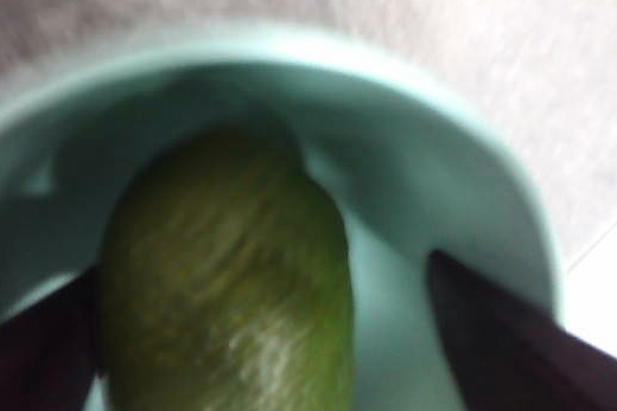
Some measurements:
What is the Euclidean distance from the gripper fingertips to the pale teal bowl seen at (245, 56) (metres)?
0.049
How distant is the dark green avocado seen at (227, 291) from the gripper fingertips (metres)?
0.041
